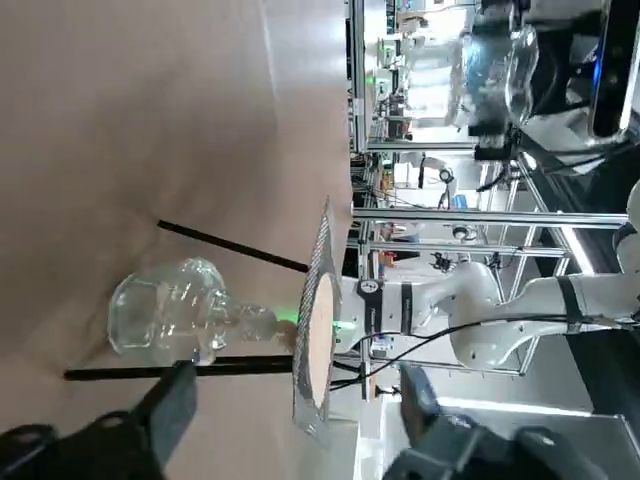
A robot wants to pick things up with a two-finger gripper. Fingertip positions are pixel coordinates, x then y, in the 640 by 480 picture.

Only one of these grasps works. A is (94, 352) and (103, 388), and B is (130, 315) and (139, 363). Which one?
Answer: A

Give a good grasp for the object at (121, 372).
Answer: [[94, 348], [104, 391]]

